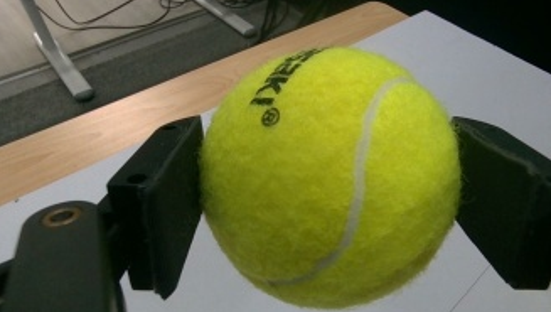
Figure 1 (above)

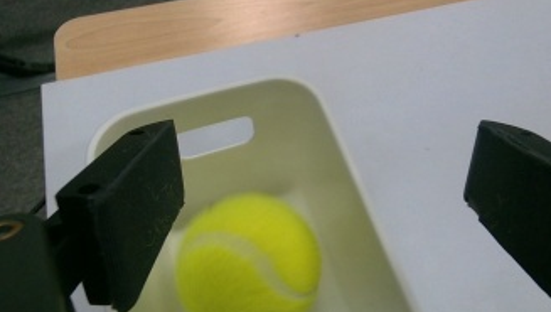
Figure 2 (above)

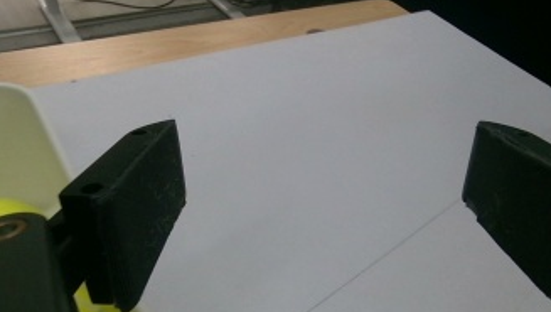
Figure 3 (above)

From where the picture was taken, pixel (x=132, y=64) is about 0.43 meters away.
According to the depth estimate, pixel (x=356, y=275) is 0.26 meters from the camera.
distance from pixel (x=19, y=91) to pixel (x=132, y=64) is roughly 0.24 meters
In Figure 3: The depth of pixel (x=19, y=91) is 0.20 meters.
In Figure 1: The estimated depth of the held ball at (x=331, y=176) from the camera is 0.08 meters.
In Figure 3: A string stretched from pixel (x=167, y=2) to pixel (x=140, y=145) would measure 2.12 meters.
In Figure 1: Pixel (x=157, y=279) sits 0.08 meters from the camera.
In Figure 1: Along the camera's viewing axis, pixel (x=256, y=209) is 0.08 meters out.
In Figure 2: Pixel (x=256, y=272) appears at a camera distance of 0.15 meters.
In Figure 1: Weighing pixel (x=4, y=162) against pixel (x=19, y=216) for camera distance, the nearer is pixel (x=19, y=216).
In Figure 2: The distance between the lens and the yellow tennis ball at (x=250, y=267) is 0.15 meters.
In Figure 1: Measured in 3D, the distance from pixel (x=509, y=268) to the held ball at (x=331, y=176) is 0.05 meters.
